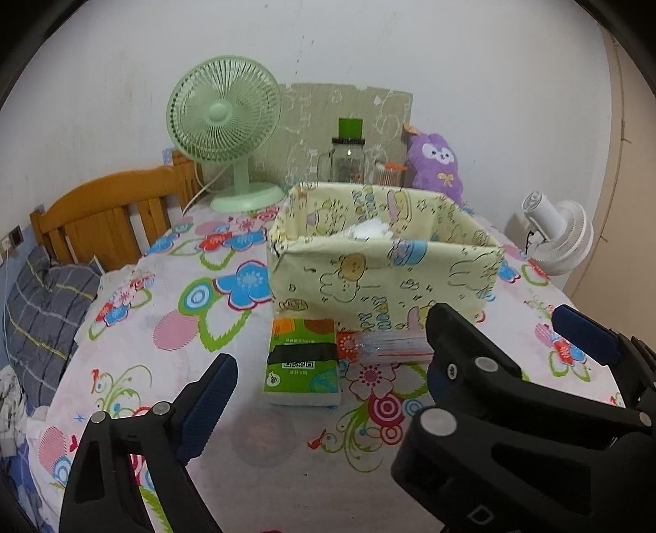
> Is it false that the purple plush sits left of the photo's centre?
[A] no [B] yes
B
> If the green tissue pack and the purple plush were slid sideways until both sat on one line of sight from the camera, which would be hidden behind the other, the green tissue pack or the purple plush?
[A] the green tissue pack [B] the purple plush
B
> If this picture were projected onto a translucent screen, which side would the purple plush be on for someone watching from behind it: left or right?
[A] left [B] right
A
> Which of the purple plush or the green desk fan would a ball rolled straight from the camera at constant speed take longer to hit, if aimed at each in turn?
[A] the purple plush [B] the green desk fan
A
